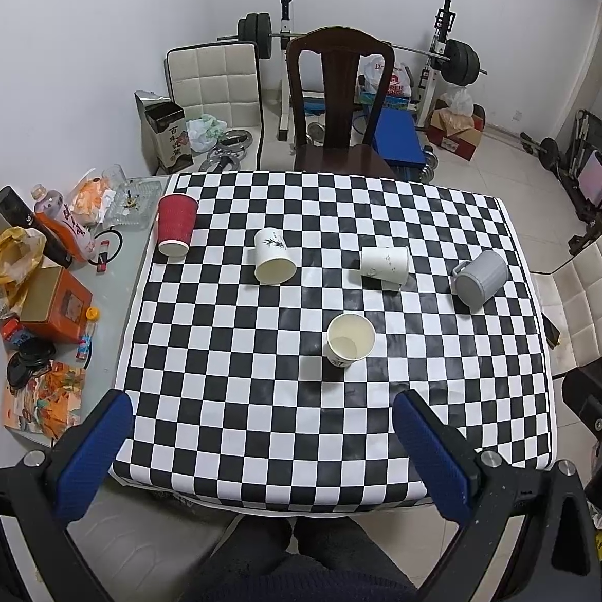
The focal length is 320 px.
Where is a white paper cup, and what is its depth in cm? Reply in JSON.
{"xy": [351, 345], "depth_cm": 46.4}
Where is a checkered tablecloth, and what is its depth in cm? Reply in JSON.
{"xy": [238, 414], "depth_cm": 50.7}
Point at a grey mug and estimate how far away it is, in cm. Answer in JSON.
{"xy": [480, 279], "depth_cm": 50.1}
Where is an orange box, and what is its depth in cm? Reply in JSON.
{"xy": [55, 303], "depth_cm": 50.3}
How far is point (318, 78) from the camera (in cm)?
205.4
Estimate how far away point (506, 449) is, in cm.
41.9
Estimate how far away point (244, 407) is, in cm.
51.2
